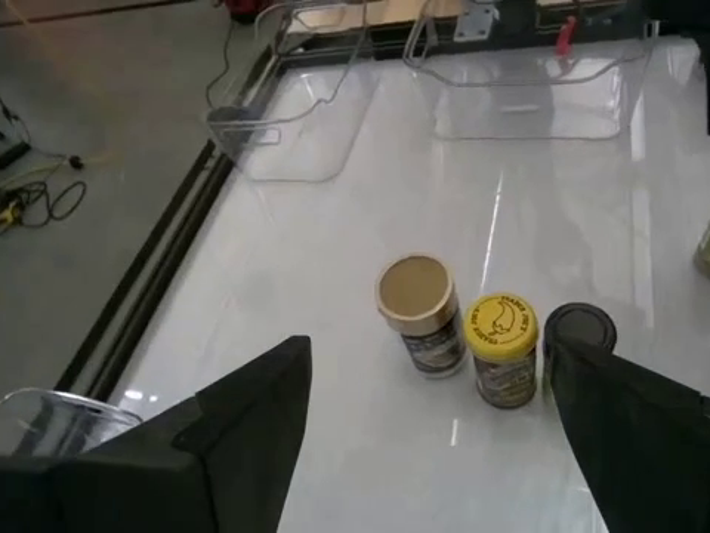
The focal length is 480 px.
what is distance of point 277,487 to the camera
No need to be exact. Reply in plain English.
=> Roughly 8 centimetres from the viewpoint.
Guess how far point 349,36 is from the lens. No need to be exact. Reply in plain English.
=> Its depth is about 78 centimetres.
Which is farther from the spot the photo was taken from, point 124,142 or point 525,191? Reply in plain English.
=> That would be point 124,142.
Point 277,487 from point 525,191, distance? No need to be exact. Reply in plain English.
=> My estimate is 48 centimetres.
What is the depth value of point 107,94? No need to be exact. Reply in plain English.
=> It's 301 centimetres away.
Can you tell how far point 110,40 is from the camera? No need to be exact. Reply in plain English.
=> 348 centimetres, roughly.
